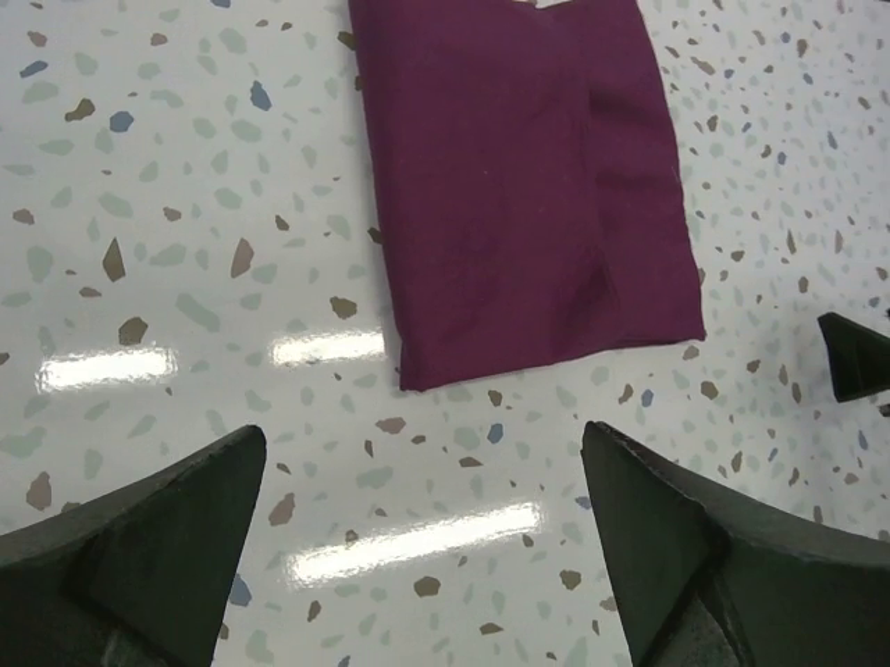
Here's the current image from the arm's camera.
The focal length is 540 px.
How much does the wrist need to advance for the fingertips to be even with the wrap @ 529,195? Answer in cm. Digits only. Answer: 26.9
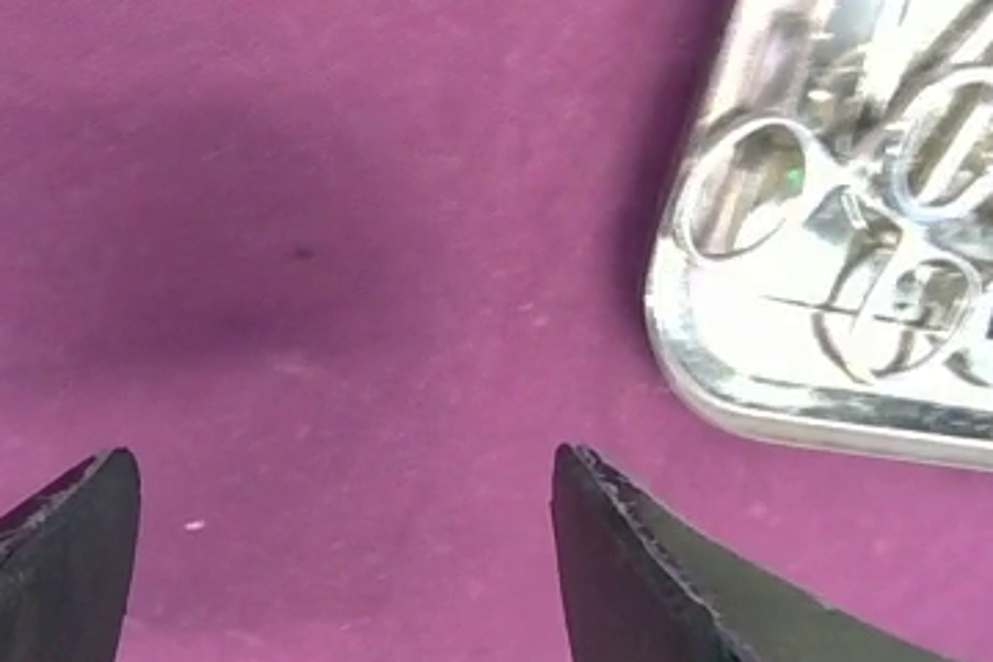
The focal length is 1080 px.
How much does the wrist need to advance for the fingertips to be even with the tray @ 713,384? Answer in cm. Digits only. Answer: 3.4
